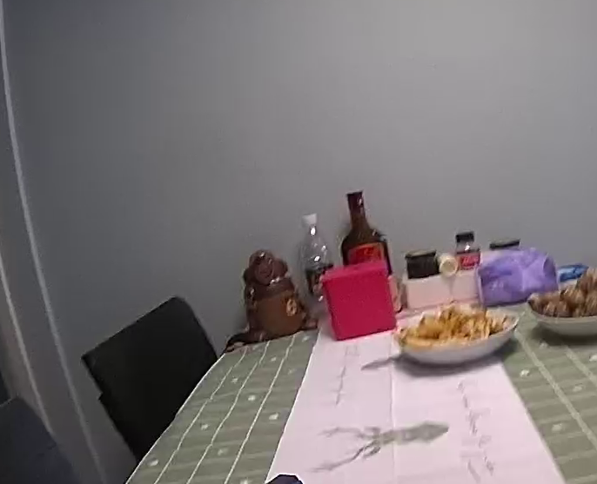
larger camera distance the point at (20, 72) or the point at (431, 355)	The point at (20, 72)
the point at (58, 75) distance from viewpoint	144 centimeters
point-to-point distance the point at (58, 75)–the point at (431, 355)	110 centimeters
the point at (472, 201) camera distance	135 centimeters
